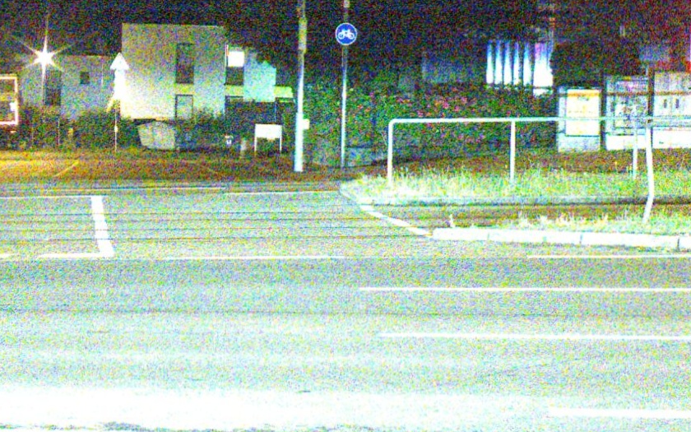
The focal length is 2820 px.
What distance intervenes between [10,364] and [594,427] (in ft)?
12.0

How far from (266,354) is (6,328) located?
2.00 m

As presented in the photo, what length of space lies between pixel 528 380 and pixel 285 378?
4.21 feet

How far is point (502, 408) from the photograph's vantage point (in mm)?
13845

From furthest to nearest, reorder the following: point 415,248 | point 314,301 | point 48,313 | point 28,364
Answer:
1. point 415,248
2. point 314,301
3. point 48,313
4. point 28,364

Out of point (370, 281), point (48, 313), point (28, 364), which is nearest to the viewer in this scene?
point (28, 364)

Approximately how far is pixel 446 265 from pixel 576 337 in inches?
220

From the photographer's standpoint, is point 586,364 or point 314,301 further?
point 314,301

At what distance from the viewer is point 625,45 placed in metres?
61.5

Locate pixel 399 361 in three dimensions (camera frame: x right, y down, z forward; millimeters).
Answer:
(301, 804, 15772)

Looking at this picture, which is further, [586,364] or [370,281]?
[370,281]

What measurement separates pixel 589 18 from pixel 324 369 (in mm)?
48534

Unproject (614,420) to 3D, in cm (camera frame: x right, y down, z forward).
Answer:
(127, 96, 1344)

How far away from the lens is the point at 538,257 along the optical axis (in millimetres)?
23554

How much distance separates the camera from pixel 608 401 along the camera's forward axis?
14212 millimetres

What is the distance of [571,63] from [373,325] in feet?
151

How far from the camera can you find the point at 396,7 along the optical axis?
58691mm

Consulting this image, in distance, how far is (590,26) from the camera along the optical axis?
208ft

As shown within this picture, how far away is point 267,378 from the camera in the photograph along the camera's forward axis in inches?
590

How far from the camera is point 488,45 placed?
2810 inches

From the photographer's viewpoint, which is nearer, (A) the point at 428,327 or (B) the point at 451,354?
(B) the point at 451,354

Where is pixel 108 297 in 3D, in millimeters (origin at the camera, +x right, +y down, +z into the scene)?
(-1665, 565, 19742)

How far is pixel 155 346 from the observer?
16.4 metres
